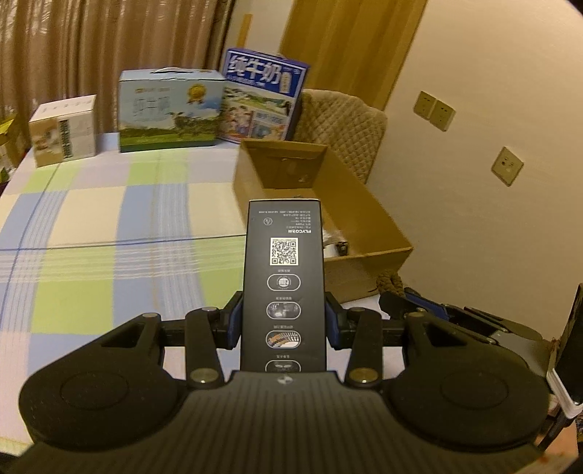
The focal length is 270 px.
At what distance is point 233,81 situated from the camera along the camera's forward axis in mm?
665

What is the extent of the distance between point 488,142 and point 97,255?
40.72 inches

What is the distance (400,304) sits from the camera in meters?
0.214

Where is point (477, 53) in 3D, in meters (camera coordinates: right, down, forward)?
(0.629, -0.580, 0.570)

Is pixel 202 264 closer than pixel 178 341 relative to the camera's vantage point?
No

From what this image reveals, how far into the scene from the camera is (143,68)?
1.211m

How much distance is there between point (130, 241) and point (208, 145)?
0.408m

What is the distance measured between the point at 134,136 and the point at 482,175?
1.017 meters

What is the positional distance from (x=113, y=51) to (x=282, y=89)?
46.21 inches

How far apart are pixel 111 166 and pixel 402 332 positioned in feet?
2.310

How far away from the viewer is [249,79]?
65.7 cm

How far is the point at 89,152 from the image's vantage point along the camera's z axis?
560 millimetres

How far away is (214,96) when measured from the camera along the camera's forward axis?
0.635 metres

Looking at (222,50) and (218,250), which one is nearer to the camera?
(218,250)

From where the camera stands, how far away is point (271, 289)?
0.136m

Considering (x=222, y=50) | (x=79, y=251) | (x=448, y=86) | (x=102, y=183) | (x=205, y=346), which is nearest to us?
(x=205, y=346)

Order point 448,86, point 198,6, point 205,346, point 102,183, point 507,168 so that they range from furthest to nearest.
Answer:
1. point 198,6
2. point 448,86
3. point 507,168
4. point 102,183
5. point 205,346

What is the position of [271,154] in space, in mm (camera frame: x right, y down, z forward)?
(-30, -172, 587)

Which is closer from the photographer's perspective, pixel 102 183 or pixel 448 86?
pixel 102 183

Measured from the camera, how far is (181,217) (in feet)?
1.691

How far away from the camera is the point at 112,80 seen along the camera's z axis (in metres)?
1.138

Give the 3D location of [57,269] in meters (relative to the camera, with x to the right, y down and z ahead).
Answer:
(-0.389, 0.065, 0.341)

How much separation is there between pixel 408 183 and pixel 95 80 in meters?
1.698
